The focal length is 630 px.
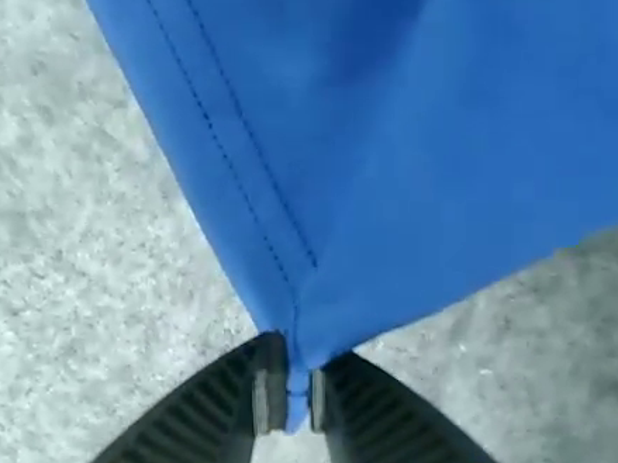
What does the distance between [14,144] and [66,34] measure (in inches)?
1.22

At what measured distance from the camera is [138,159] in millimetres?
163

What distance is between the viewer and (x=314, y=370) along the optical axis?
12.5cm

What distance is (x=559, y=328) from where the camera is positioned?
0.623ft

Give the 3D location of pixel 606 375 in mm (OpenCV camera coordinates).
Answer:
(94, 46, 199)

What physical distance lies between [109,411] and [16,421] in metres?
0.028

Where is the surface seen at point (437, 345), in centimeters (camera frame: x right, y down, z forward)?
(3.9, 3.5, 19.1)

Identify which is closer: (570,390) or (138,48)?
(138,48)

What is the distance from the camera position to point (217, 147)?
14.9 cm

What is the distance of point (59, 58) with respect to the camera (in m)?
0.152

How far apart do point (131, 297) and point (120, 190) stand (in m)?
0.032

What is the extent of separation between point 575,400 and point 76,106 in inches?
6.77

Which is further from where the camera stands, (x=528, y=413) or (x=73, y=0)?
(x=528, y=413)

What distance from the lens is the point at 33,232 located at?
0.170m

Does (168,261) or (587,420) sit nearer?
(168,261)

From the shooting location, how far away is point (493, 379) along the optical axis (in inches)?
7.78

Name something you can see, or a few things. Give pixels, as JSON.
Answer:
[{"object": "blue shirt", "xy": [470, 90]}]

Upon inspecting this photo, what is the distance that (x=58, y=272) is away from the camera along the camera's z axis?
17.5 cm
